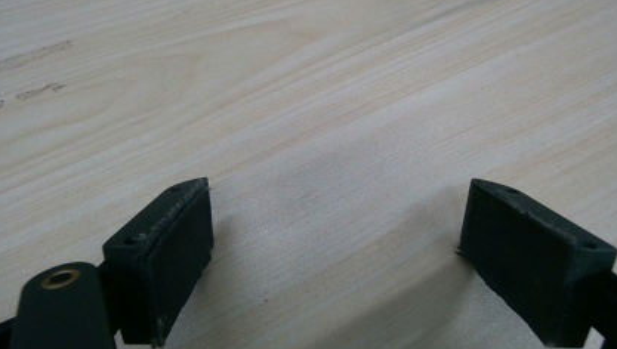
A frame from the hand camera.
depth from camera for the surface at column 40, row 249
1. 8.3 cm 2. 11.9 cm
2

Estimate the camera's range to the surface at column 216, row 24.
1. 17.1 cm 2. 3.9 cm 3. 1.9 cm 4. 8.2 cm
1

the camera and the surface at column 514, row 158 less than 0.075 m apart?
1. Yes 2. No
2

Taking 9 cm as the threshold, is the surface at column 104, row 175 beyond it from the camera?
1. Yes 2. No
1

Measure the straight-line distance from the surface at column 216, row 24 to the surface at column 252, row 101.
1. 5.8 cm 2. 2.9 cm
1

